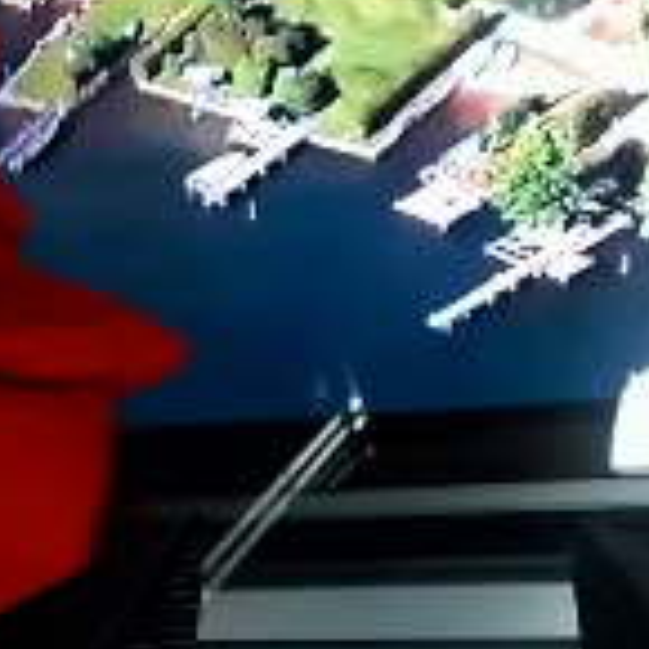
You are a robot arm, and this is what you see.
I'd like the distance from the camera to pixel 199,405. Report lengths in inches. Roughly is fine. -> 17
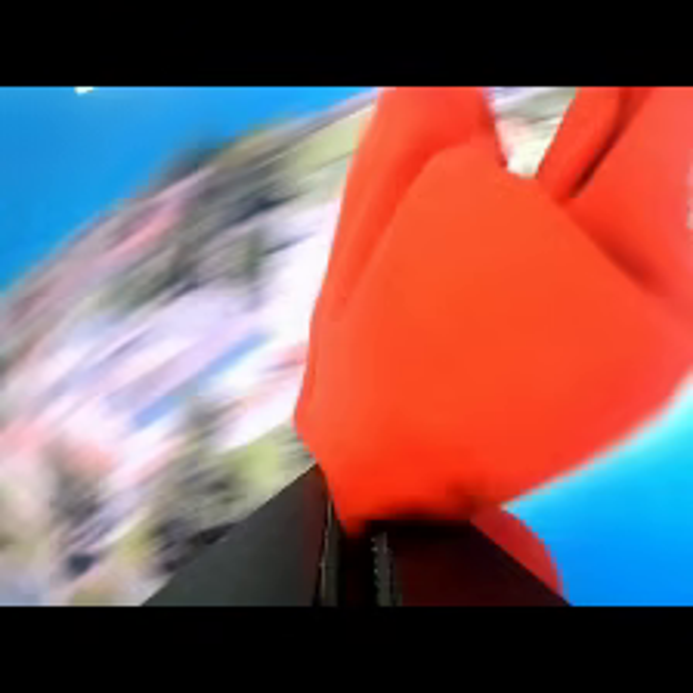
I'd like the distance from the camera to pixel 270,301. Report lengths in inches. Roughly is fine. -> 19
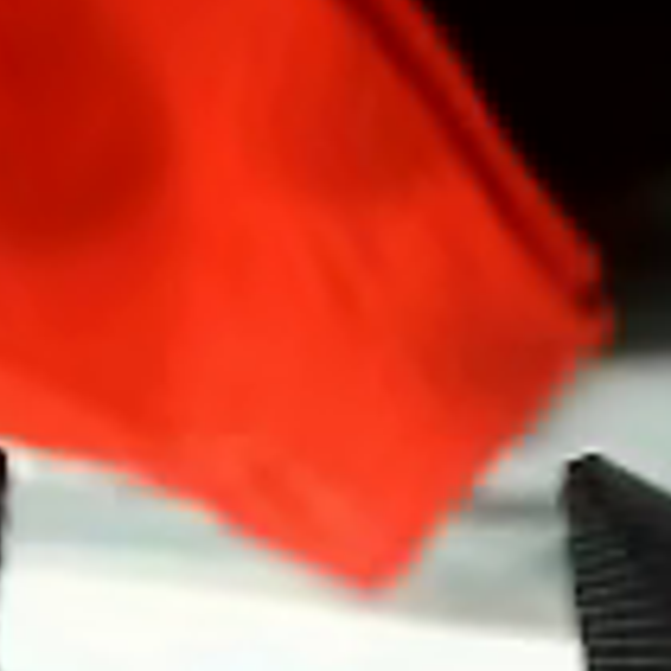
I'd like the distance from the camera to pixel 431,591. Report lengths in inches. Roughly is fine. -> 8
